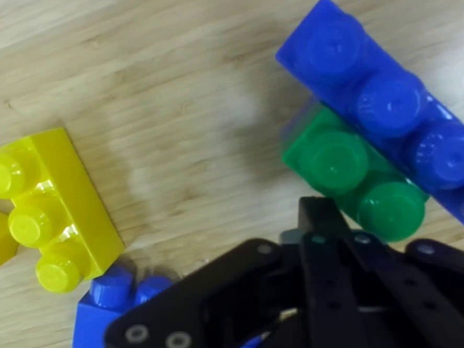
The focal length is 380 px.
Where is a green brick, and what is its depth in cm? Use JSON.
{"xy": [328, 155], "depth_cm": 15.9}
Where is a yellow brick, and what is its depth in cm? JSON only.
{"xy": [33, 174], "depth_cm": 22.2}
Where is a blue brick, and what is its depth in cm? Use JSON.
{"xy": [331, 55], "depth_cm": 15.0}
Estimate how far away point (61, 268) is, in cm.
22.3
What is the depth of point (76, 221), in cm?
23.7
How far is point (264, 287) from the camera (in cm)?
12.0
